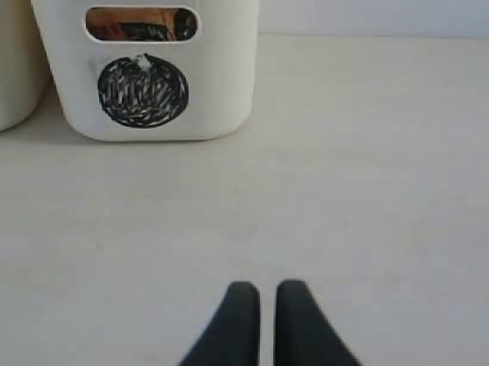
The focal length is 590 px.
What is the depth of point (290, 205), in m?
0.42
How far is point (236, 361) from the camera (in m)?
0.08
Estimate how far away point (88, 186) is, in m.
0.44
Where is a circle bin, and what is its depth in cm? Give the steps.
Location: (203, 75)
Edges: (38, 22), (257, 22)
Span in the image = 257 - 38 = 219 px
Physical span ≈ 15.6 cm
Depth = focal length · physical span / span in the image = 590 · 15.6 / 219 = 42.0 cm
